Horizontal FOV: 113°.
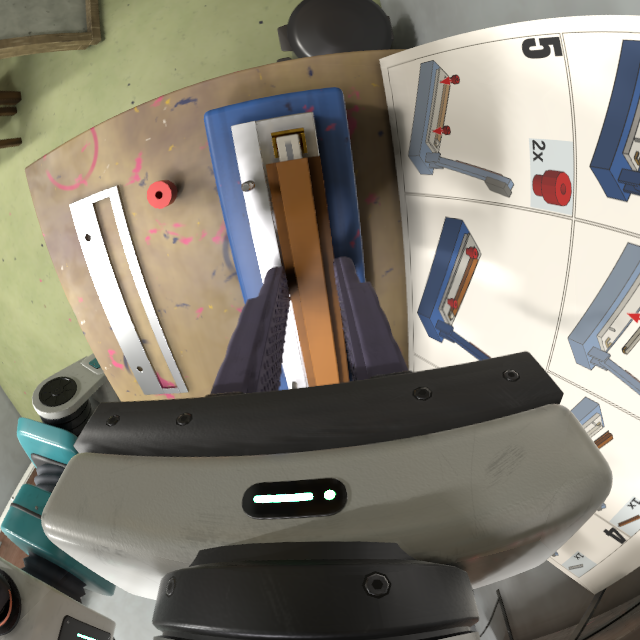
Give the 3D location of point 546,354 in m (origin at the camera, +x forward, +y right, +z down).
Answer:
(0.175, 0.147, 0.022)

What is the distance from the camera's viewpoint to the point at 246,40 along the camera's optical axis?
797mm

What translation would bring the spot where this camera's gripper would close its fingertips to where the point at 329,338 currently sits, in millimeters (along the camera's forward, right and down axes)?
(11, 12, 38)

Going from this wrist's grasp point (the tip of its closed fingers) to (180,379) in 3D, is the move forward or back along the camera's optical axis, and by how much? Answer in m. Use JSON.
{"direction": "forward", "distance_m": 0.116}

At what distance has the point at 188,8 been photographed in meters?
0.704

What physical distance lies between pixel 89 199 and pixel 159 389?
0.214 m

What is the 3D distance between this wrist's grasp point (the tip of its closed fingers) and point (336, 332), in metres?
0.045

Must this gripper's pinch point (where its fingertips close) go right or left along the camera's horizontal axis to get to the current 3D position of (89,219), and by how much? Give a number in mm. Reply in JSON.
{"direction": "left", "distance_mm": 204}

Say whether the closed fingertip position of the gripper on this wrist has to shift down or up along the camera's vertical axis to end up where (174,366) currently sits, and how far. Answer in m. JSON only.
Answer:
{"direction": "down", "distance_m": 0.074}

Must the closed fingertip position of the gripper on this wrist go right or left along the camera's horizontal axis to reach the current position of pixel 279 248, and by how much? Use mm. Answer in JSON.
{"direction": "left", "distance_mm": 20}

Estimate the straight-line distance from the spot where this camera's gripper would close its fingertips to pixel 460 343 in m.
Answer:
0.132

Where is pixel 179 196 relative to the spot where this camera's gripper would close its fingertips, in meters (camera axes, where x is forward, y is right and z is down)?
(0.031, -0.110, -0.076)

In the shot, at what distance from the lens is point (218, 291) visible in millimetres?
280

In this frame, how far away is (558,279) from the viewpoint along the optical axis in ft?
0.498

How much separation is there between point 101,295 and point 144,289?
53 millimetres

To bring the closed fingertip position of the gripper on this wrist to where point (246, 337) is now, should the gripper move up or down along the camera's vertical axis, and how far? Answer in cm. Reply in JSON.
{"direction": "down", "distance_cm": 3.3}

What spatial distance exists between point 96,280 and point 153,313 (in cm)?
6.9

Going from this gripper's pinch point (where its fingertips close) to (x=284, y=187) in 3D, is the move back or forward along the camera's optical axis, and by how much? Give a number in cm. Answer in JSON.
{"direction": "back", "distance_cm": 3.7}

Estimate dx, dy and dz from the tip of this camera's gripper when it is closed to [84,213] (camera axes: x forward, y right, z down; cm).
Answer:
(2.5, -20.9, -7.1)

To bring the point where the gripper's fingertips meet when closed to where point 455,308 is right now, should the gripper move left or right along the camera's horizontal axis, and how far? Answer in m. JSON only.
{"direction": "right", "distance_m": 0.110}
